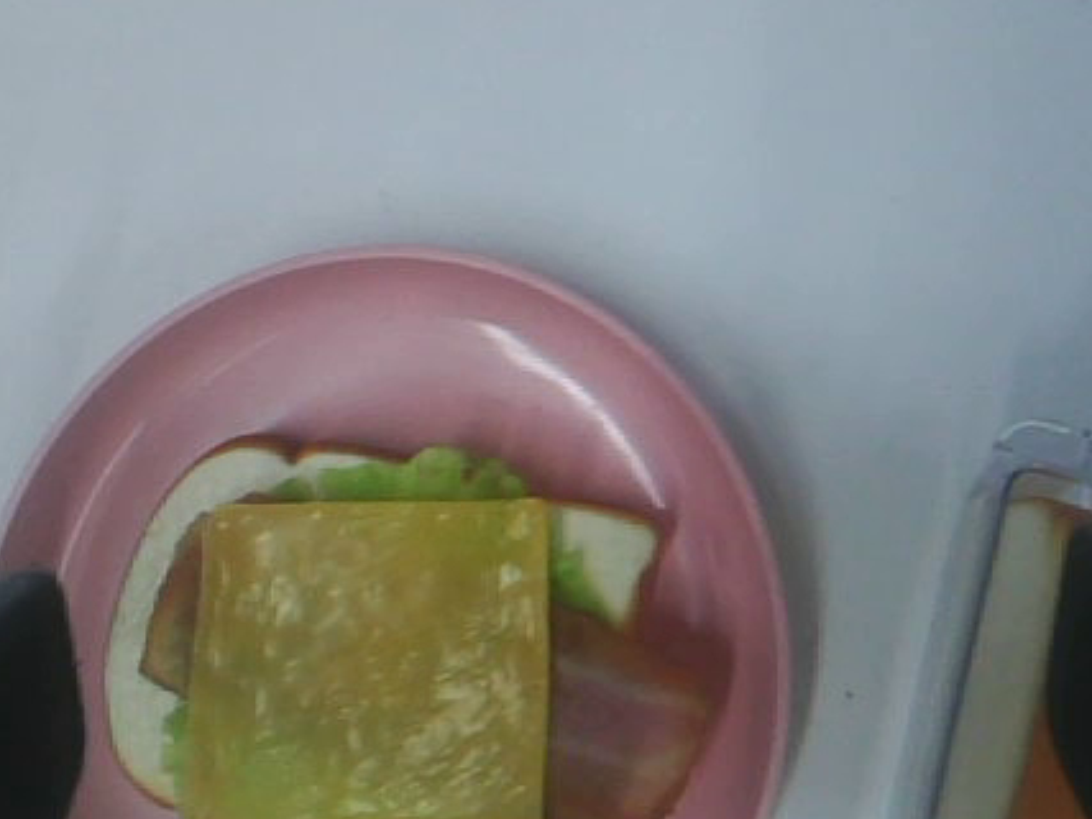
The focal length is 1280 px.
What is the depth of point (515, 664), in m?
0.313
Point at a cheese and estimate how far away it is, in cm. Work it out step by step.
Location: (369, 669)
Edges: (193, 677), (546, 673)
Span in the image = √((546 - 193)² + (677 - 673)²) = 353 px
Real span ≈ 8.7 cm
Depth = focal length × real span / span in the image = 1280 × 8.7 / 353 = 31.5 cm
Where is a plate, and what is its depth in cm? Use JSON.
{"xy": [379, 349], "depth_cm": 35.6}
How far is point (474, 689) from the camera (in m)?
0.313
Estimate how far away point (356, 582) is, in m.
0.315
